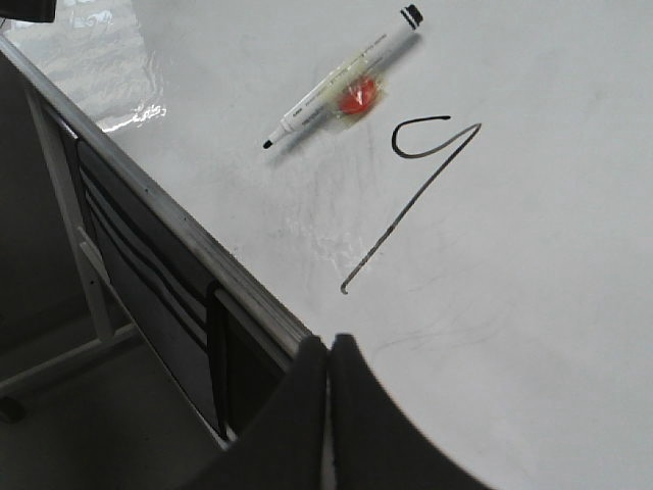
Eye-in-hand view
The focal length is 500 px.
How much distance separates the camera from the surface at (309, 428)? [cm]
7.5 cm.

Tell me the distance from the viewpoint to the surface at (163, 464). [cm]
111.7 cm.

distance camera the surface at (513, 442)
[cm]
24.8 cm.

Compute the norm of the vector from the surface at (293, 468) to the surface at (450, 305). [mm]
228 mm.

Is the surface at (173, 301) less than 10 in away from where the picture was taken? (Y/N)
N.

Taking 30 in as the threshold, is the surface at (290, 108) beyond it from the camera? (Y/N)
N.

